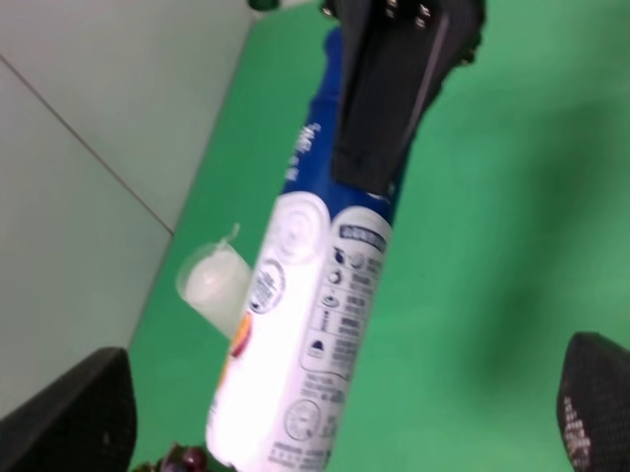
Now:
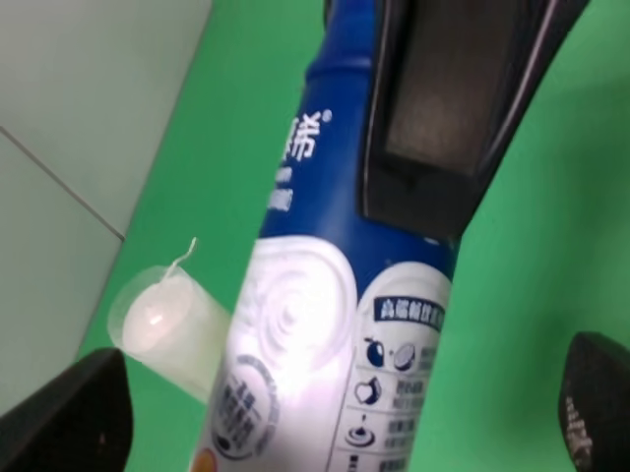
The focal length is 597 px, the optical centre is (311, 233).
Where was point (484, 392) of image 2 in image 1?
[472, 339]
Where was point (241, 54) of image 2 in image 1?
[292, 83]
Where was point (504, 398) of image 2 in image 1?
[486, 342]
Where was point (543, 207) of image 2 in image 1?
[525, 206]
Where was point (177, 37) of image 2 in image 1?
[237, 67]
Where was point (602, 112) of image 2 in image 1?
[574, 136]
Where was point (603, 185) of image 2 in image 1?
[570, 190]
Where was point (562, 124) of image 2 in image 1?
[544, 144]
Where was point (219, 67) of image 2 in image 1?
[272, 93]
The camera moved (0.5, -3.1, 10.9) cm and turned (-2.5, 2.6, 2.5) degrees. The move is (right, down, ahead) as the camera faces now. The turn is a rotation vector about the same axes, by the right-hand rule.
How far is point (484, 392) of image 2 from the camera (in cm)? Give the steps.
Same point in image 1: (472, 339)
Lens distortion: small
Corrected for the turn = (472, 339) rotated by (2.5, -2.6, -2.5) degrees = (446, 305)
Disparity in y = 305 − 392 = -87 px
Pixels from centre = 305 − 233 = 72 px
Depth = (focal length × move down − pixels from centre × move ahead) / disparity = (597 × (-3.1) − 72 × 10.9) / (-87) = (-1850.7 − 784.8) / (-87) = -2635.5 / (-87) = 30.3 cm
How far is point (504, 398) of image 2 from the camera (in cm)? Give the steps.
Same point in image 1: (486, 342)
Lens distortion: small
Corrected for the turn = (486, 342) rotated by (2.5, -2.6, -2.5) degrees = (460, 307)
Disparity in y = 307 − 398 = -91 px
Pixels from centre = 307 − 233 = 74 px
Depth = (focal length × move down − pixels from centre × move ahead) / disparity = (597 × (-3.1) − 74 × 10.9) / (-91) = (-1850.7 − 806.6) / (-91) = -2657.3 / (-91) = 29.2 cm
